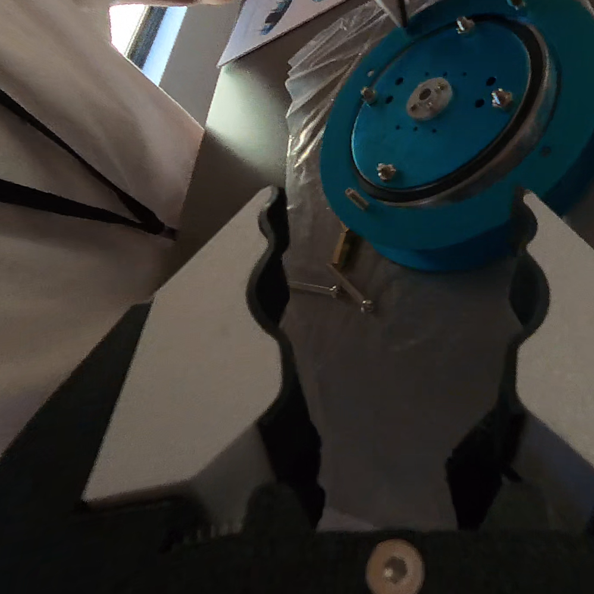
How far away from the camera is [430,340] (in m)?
0.171

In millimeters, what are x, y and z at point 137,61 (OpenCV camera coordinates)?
(-698, -1095, 2288)

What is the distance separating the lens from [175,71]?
7.123ft

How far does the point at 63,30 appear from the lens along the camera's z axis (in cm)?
30.4

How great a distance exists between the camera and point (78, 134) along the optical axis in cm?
30.1

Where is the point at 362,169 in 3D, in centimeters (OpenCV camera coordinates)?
(2.7, -5.3, 18.8)

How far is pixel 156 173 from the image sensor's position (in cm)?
35.9

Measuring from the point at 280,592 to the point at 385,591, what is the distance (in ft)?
0.037

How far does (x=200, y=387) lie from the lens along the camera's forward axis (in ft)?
0.268

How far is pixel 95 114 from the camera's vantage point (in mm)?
307

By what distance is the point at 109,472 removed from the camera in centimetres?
7.3

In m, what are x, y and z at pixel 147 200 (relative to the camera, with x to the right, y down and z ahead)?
(-0.096, -0.070, 0.351)

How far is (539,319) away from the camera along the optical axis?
0.082m
